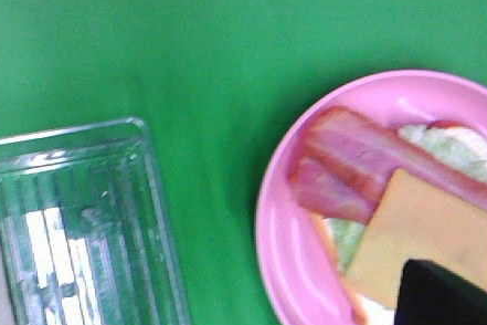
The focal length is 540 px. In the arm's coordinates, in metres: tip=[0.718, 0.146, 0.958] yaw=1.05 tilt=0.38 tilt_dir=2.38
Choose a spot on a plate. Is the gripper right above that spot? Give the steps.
Plate: at (307, 297)
Where the gripper would land: (135, 209)
Gap right in the picture ≈ 0.111 m
Gap up in the picture ≈ -0.055 m
Picture right, in the arm's axes = (cos(yaw), sin(yaw)) = (cos(1.05), sin(1.05)) = (0.498, 0.867)
Picture up, in the arm's axes = (-sin(yaw), cos(yaw)) = (-0.867, 0.498)
Move = gap right × picture right + gap up × picture up = 0.111 × (0.498, 0.867) + (-0.055) × (-0.867, 0.498) = (0.103, 0.069) m
Target = tip + move = (0.718, 0.146) + (0.103, 0.069) = (0.821, 0.215) m
Length of the move = √(0.103² + 0.069²) = 0.124 m
Lined up (within 0.02 m)? 0.124 ≥ 0.02, so no
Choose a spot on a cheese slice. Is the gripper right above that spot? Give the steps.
Cheese slice: at (420, 221)
Where the gripper would land: (135, 209)
Gap right in the picture ≈ 0.174 m
Gap up in the picture ≈ -0.003 m
Picture right, in the arm's axes = (cos(yaw), sin(yaw)) = (cos(1.05), sin(1.05)) = (0.498, 0.867)
Picture up, in the arm's axes = (-sin(yaw), cos(yaw)) = (-0.867, 0.498)
Move = gap right × picture right + gap up × picture up = 0.174 × (0.498, 0.867) + (-0.003) × (-0.867, 0.498) = (0.089, 0.149) m
Target = tip + move = (0.718, 0.146) + (0.089, 0.149) = (0.807, 0.295) m
Length of the move = √(0.089² + 0.149²) = 0.174 m
Lined up (within 0.02 m)? 0.174 ≥ 0.02, so no
